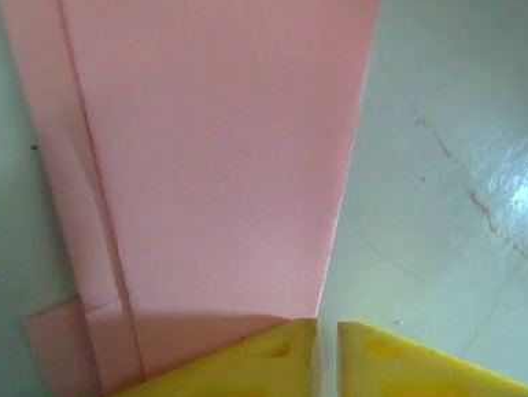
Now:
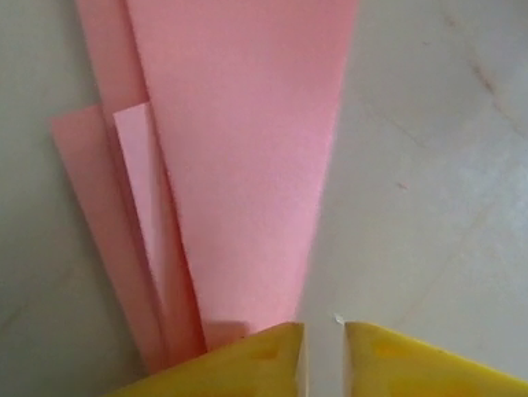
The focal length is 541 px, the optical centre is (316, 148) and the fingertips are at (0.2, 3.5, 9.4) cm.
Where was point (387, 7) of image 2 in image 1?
[384, 149]
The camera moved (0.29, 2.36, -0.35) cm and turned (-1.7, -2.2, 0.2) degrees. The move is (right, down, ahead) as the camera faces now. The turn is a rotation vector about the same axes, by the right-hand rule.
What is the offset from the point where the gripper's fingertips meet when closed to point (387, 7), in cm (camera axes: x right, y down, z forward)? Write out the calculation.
Match in image 1: (384, 149)
Lens distortion: small
With the camera's turn undone = (384, 149) rotated by (1.7, 2.2, -0.2) degrees = (405, 133)
Disparity in y = 133 − 7 = 126 px
Pixels from centre = 133 − 148 = -15 px
Depth = (focal length × move down − pixels from centre × move ahead) / disparity = (541 × 2.36 − (-15) × (-0.35)) / 126 = (1276.76 − 5.25) / 126 = 1271.51 / 126 = 10.1 cm
Right of the camera = (x − centre x) × depth / focal length = (387 − 316) × 10.1 / 541 = 1.3 cm
Down from the camera = (y − centre y) × depth / focal length = (7 − 148) × 10.1 / 541 = -2.6 cm
From the fingertips = (right, down, depth) − fingertips = (1.3, -2.6, 10.1) − (0.2, 3.5, 9.4) = (1.1, -6.1, 0.7) cm
Would closing now pinch that exact spot? no
